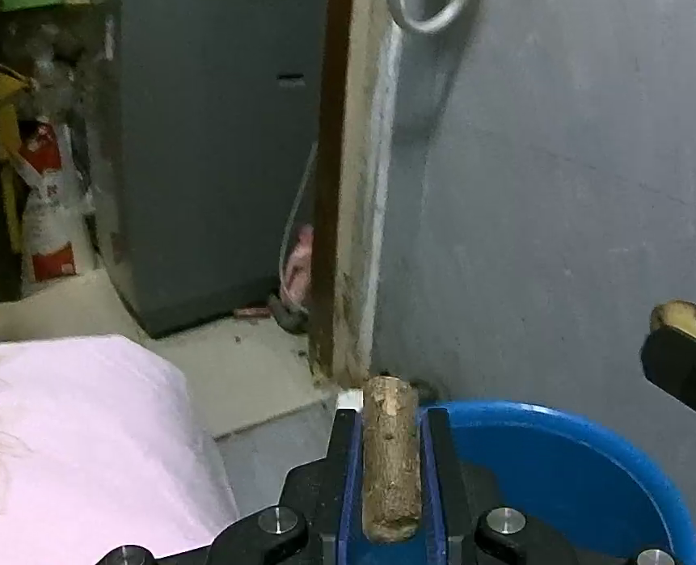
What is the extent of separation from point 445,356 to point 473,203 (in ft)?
1.013

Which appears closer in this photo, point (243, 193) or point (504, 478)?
point (504, 478)

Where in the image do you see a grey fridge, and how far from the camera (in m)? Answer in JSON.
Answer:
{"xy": [213, 134], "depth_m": 1.017}

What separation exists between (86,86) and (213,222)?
614 millimetres

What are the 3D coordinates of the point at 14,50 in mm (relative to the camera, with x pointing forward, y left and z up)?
(1233, 1111, 765)

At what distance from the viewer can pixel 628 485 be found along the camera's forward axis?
12.42 inches

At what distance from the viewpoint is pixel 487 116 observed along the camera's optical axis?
2.397 feet

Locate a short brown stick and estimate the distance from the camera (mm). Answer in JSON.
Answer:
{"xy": [391, 465], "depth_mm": 105}

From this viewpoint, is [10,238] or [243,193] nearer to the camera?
[243,193]

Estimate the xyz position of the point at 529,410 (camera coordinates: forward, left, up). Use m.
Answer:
(0.384, -0.150, -0.106)

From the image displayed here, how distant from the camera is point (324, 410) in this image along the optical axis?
3.197ft

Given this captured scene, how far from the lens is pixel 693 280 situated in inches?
19.55

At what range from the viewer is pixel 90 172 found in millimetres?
1331

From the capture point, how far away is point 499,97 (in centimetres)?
70.1

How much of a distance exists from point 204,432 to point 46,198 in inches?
51.90

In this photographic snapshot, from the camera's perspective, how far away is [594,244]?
0.615m

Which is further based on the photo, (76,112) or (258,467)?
(76,112)

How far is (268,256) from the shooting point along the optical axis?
1.231 meters

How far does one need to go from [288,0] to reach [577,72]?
69.4cm
